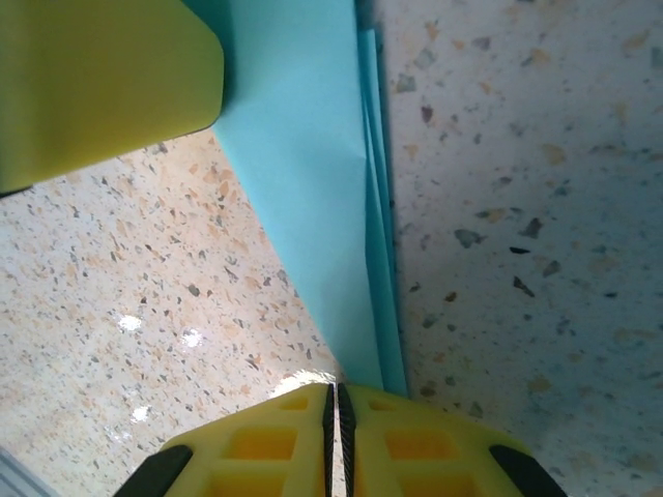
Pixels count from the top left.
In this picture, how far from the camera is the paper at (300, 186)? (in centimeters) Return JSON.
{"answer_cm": 7.7}
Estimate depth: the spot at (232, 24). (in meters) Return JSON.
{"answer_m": 0.071}
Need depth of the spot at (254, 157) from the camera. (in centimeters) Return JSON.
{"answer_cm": 8.0}
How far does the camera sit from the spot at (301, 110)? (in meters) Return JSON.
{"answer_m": 0.071}
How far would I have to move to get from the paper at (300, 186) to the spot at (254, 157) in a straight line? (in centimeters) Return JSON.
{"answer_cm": 1.1}
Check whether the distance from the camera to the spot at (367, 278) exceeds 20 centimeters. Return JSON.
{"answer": false}
